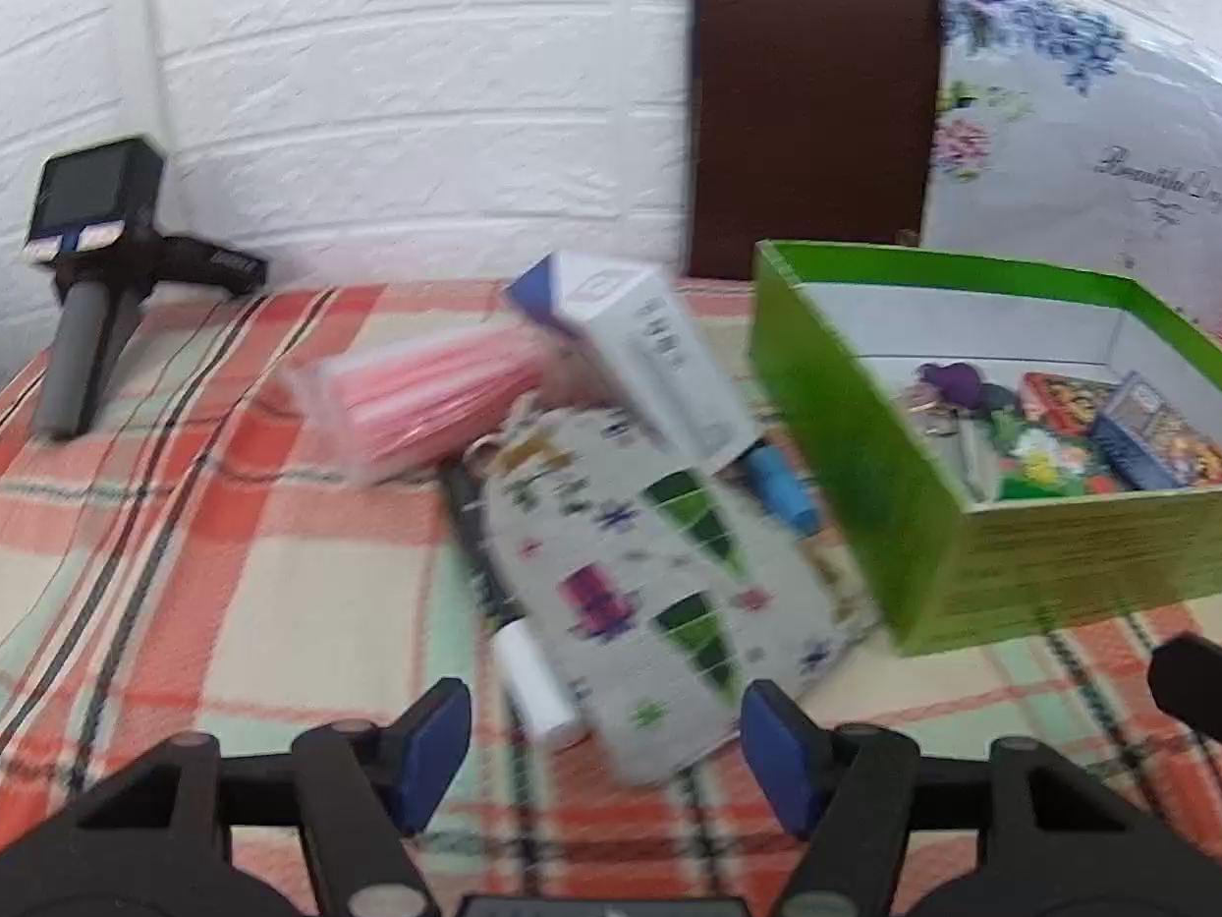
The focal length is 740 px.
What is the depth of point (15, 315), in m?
0.47
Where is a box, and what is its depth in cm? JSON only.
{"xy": [619, 309], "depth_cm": 22.5}
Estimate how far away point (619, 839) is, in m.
0.19
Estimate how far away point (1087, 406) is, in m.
0.33
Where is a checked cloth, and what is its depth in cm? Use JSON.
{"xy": [182, 566], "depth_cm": 26.0}
